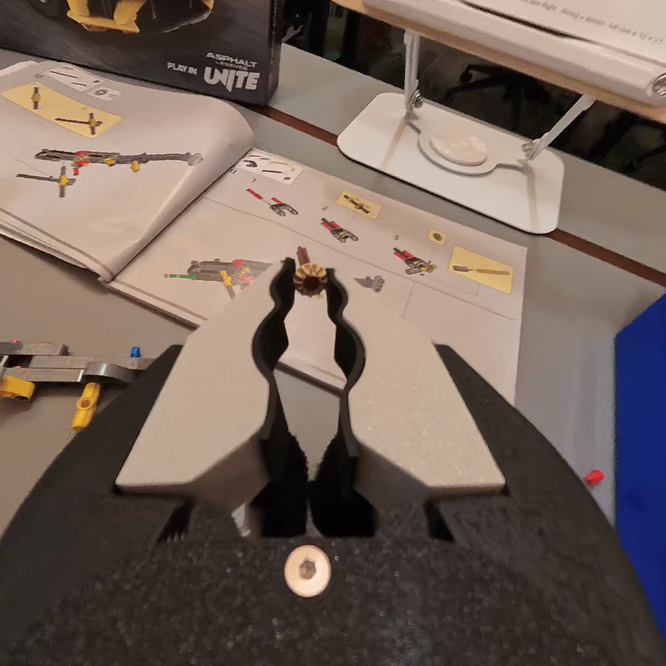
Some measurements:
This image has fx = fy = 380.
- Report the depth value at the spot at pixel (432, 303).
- around 27.6 centimetres
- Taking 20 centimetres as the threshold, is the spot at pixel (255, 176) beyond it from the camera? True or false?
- true
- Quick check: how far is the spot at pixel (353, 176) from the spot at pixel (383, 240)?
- around 8.8 centimetres
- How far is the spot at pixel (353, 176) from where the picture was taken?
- around 34.9 centimetres
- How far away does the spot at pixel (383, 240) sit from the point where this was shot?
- around 30.4 centimetres
